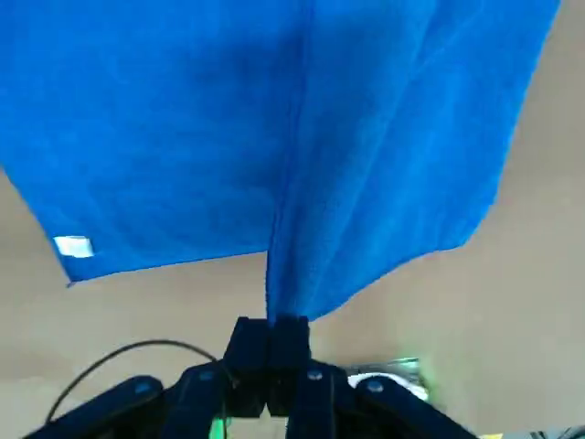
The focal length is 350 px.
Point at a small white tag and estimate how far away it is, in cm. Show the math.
Pixel: (74, 245)
Opposite edges: (57, 246), (91, 246)
Size in the image = 91 - 57 = 34 px
True size ≈ 3.5 cm
Depth = focal length * true size / size in the image = 350 * 3.5 / 34 = 36.0 cm
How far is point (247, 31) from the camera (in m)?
0.257
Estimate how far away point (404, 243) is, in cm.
36.5
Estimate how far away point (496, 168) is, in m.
0.335
